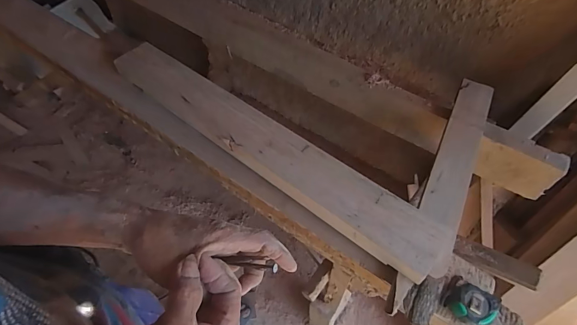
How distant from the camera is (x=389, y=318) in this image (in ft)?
4.041

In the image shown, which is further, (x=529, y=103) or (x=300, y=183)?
(x=529, y=103)

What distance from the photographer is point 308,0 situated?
1198mm

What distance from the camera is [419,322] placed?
597mm

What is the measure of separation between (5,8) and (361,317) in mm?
1540

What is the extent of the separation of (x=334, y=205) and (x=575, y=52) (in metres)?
0.751

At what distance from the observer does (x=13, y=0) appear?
1.078 m

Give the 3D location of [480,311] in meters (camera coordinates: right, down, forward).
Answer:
(0.330, 0.256, 0.589)

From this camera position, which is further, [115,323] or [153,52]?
[153,52]

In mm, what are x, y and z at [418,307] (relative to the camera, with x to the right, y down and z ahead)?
(229, 256, 603)

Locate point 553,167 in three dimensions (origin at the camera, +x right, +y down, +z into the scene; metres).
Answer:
(0.622, 0.011, 0.805)

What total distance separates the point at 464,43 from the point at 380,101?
32.5 centimetres

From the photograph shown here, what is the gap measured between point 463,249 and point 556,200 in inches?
19.06

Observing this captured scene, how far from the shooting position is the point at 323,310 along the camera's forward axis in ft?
3.253

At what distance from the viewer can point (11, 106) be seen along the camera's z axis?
5.468 ft

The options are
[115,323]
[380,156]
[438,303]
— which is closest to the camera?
[115,323]

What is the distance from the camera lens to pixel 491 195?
1034mm

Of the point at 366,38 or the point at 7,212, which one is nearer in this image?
the point at 7,212

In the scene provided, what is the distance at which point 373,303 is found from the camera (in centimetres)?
126.4

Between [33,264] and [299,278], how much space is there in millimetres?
1044

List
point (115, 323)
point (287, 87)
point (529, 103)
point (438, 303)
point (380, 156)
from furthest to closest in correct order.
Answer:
point (287, 87)
point (380, 156)
point (529, 103)
point (438, 303)
point (115, 323)

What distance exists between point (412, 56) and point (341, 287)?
30.19 inches

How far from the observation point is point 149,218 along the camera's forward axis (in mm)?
315
